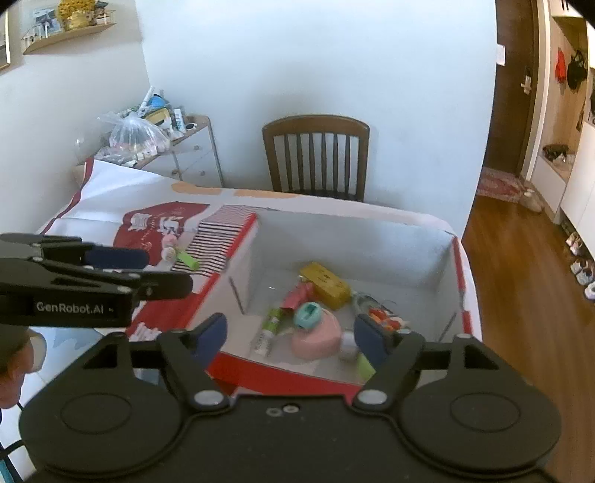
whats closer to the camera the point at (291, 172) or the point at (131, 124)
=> The point at (131, 124)
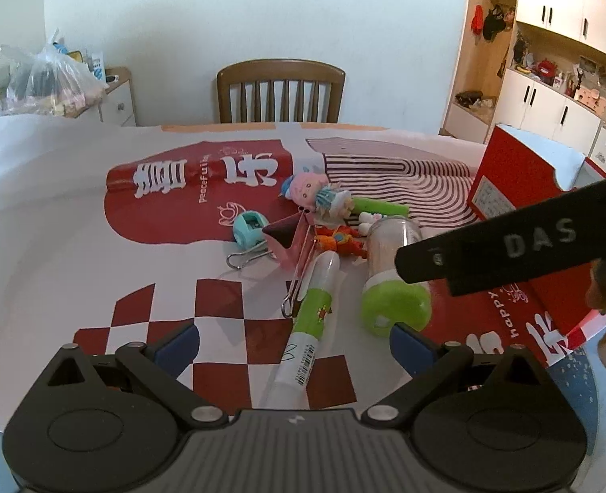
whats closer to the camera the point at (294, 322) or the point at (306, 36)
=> The point at (294, 322)
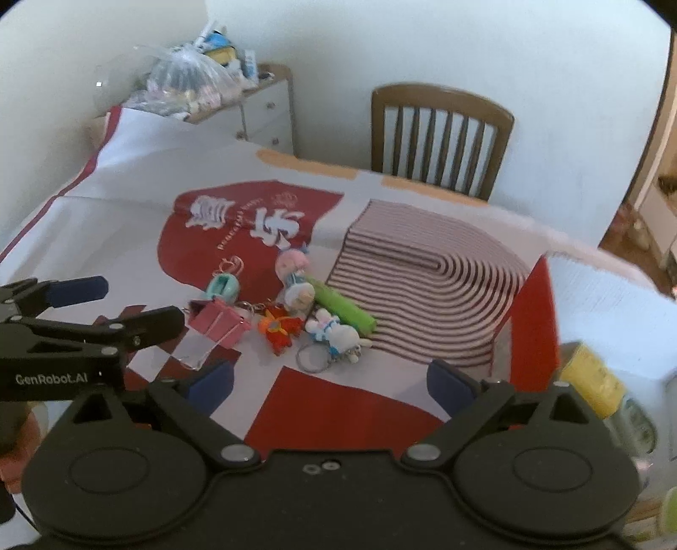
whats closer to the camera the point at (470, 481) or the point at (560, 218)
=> The point at (470, 481)
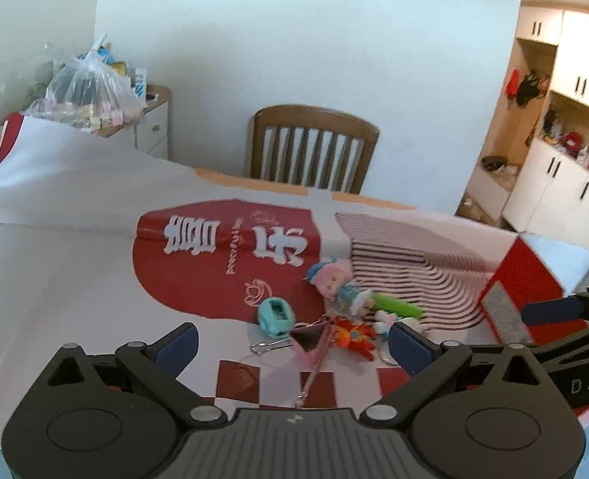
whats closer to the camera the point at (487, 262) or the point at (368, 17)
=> The point at (487, 262)
